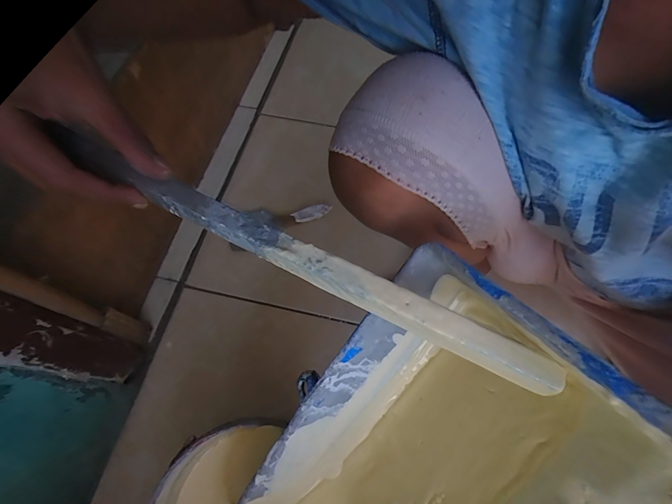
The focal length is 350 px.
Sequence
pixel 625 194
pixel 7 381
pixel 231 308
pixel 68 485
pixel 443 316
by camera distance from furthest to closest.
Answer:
pixel 231 308 > pixel 68 485 > pixel 7 381 > pixel 625 194 > pixel 443 316

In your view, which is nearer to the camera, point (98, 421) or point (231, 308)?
point (98, 421)

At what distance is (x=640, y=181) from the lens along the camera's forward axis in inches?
8.00

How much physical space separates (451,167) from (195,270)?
49.5 cm

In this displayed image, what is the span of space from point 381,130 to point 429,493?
237 mm

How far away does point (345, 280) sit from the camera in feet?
0.65

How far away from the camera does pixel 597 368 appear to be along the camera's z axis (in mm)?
143

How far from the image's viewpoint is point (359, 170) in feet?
0.77

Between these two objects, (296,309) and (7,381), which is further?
(296,309)

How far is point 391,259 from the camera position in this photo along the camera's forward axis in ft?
2.03

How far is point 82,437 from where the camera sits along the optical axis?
44.2cm

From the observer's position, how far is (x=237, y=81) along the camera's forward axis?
0.74 metres

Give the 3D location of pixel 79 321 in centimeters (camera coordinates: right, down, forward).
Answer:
(-29.0, 7.9, 40.1)

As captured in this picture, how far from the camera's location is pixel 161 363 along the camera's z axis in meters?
0.53

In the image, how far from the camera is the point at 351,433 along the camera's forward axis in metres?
0.28

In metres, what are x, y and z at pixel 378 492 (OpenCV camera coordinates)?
(0.032, 0.180, 0.266)

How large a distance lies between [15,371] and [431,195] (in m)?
0.41

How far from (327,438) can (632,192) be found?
0.872ft

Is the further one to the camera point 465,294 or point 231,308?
point 231,308

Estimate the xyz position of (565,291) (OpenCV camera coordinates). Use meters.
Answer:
(0.284, 0.049, 0.438)

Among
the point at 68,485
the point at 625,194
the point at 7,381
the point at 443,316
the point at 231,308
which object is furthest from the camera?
the point at 231,308

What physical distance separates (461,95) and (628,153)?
9.9 cm

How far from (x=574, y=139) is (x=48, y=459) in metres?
0.58
